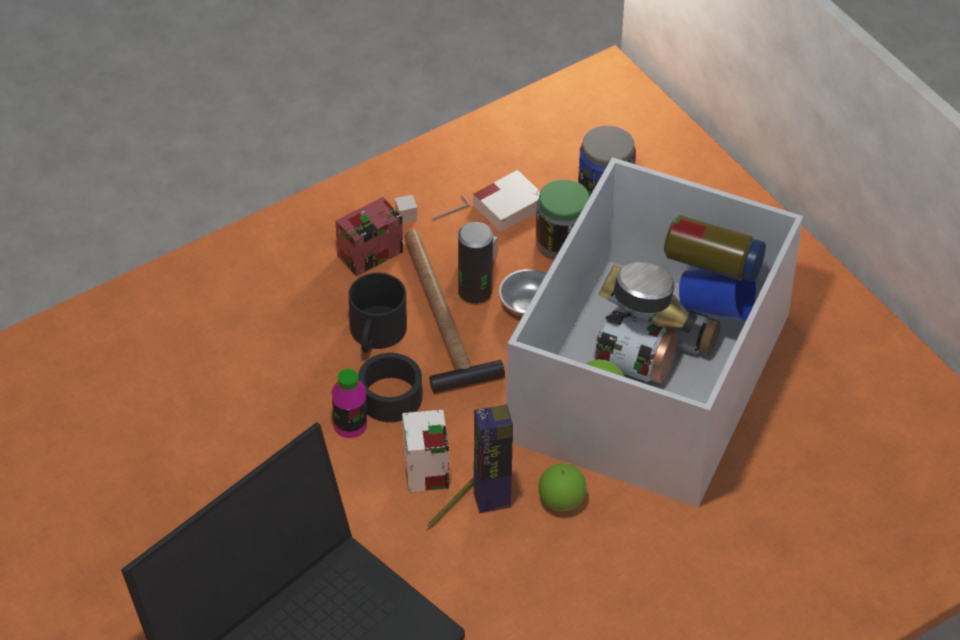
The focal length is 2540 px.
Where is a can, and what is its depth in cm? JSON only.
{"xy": [644, 288], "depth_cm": 365.4}
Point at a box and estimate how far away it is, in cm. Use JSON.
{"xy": [493, 458], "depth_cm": 353.6}
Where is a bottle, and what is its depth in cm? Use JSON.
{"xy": [349, 405], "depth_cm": 365.8}
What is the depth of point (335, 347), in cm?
382.9
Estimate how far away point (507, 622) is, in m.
3.503
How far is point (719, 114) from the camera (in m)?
4.123
